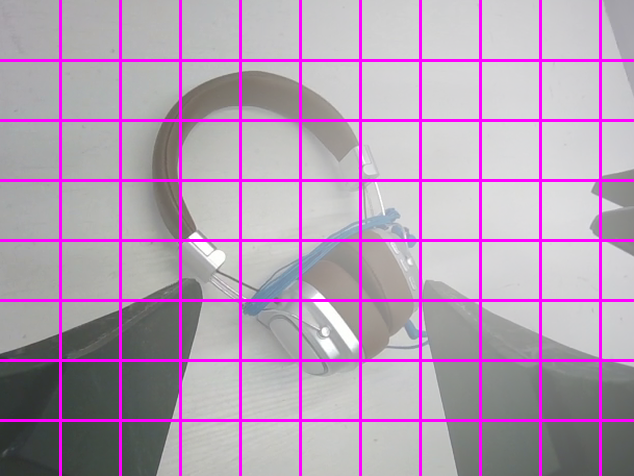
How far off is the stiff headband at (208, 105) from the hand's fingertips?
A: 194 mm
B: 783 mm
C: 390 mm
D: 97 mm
A

